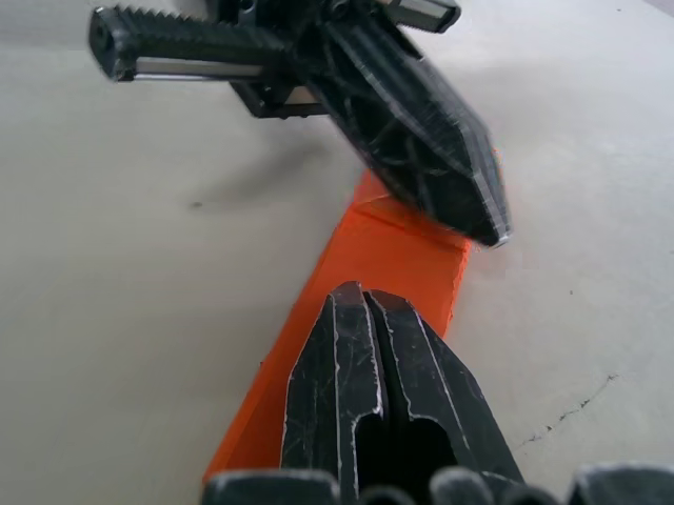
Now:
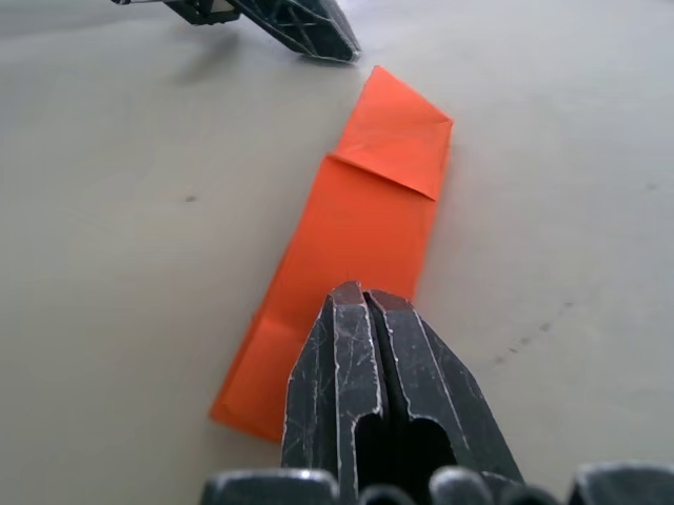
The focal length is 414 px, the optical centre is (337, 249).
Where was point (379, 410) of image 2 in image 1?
on the gripper
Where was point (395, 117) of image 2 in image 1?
hidden
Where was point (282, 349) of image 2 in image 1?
hidden
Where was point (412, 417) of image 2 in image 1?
on the gripper
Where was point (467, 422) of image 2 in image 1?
on the gripper
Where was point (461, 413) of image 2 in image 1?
on the gripper
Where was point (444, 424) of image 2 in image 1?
on the gripper
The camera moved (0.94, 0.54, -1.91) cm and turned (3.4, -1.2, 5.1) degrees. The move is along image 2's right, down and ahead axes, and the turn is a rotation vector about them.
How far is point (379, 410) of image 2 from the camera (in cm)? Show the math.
Match in image 1: it moves with the camera, so can't triangulate
Estimated depth ≈ 5.9 cm
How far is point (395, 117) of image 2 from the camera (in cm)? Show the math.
Match in image 1: hidden, so can't triangulate
Estimated depth ≈ 14.5 cm
